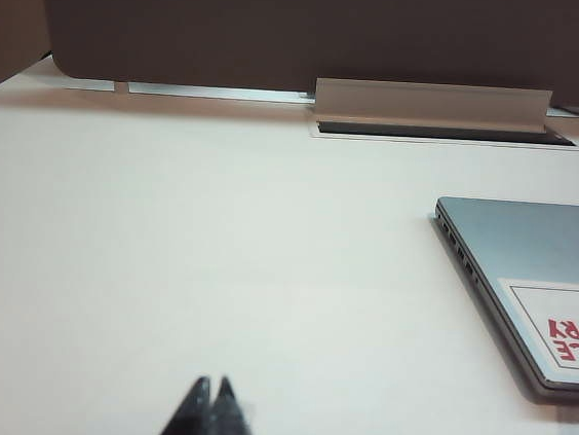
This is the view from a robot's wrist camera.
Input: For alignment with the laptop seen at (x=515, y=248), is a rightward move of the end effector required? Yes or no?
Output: Yes.
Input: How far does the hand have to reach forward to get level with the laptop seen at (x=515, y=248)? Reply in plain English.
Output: The laptop seen at (x=515, y=248) is 26.3 cm ahead.
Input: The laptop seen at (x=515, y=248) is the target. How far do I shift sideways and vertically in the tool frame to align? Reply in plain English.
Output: It's 22.0 cm to the right and 13.9 cm down in the gripper's frame.
